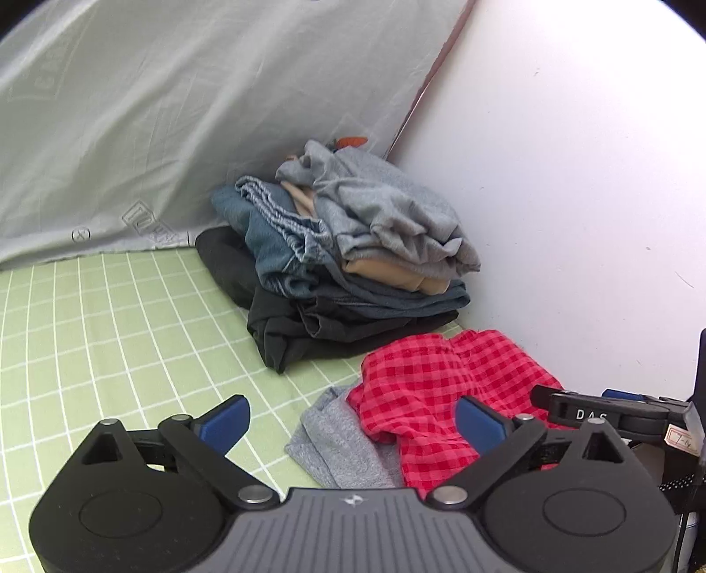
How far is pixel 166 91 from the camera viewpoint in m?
0.29

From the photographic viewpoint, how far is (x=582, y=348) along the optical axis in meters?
0.41

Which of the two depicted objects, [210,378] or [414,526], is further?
[210,378]

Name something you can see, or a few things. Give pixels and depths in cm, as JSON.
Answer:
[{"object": "green grid-patterned bed sheet", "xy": [88, 335], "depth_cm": 26.7}, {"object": "flat grey knit garment", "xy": [339, 445], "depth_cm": 26.7}]

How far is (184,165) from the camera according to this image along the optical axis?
372 mm

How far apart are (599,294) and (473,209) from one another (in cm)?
24.6

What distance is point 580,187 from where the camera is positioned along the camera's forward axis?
1.205 ft

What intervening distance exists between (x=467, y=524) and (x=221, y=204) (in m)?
0.44

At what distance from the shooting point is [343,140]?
1.620 ft

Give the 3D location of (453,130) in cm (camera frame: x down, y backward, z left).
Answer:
(-33.1, -48.4, -17.5)

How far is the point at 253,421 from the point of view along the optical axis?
282 millimetres

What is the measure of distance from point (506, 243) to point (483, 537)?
50.5 centimetres

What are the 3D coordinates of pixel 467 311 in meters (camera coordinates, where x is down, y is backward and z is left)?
(-0.016, -0.543, -0.197)

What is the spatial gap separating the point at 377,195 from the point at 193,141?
10.47 inches

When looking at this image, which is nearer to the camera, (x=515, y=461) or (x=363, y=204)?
(x=515, y=461)

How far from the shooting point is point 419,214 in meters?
0.34

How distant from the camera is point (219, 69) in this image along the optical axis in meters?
0.30

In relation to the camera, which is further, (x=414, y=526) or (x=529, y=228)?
(x=529, y=228)
